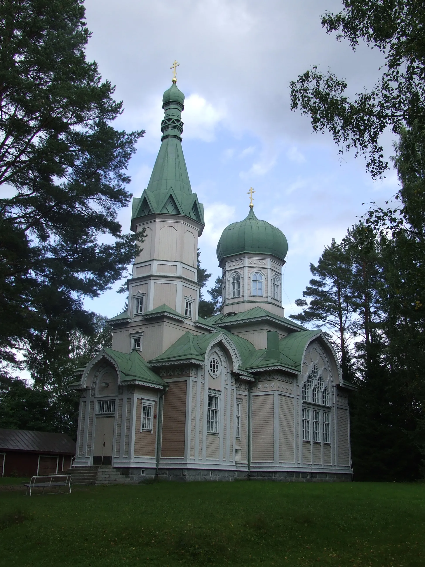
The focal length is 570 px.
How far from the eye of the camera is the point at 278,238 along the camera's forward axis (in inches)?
1289

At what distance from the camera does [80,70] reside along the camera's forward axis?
49.3 feet

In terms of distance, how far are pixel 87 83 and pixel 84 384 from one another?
12315 millimetres

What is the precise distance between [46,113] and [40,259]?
12.3 feet

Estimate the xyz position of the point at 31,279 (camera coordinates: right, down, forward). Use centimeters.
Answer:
(-483, -12, 1533)

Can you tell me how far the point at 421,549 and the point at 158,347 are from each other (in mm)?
14706

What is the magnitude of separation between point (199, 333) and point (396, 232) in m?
15.0

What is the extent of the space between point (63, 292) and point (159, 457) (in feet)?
31.4

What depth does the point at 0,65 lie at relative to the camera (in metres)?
13.7

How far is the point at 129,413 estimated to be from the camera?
21641 millimetres

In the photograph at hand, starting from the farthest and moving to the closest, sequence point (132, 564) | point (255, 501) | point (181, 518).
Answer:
point (255, 501) > point (181, 518) > point (132, 564)

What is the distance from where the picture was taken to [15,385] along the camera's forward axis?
20.0 m

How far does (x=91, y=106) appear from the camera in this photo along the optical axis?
15258 mm

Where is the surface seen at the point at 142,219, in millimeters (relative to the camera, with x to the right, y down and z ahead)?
(-3222, -2979, 26516)

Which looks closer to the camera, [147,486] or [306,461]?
[147,486]

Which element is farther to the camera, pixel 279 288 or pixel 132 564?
pixel 279 288

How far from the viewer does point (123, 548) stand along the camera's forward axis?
10.2m

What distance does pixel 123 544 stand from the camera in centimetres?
1045

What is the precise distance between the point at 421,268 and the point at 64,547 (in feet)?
30.6

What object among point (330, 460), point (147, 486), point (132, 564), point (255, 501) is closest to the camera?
point (132, 564)

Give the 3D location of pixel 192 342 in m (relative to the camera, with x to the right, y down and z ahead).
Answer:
(-0.84, 2.39, 23.45)

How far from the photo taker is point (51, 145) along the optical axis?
46.8ft

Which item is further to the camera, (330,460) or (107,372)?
(330,460)
